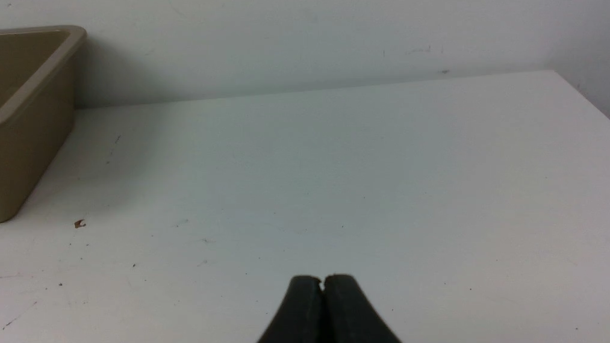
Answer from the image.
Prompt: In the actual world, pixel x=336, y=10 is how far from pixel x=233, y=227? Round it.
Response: 27 centimeters.

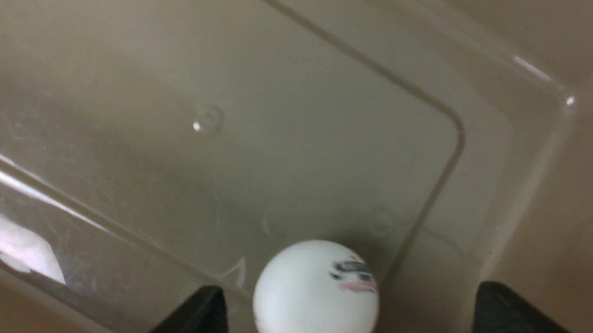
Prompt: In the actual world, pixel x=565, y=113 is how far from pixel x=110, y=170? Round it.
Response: 18 centimeters.

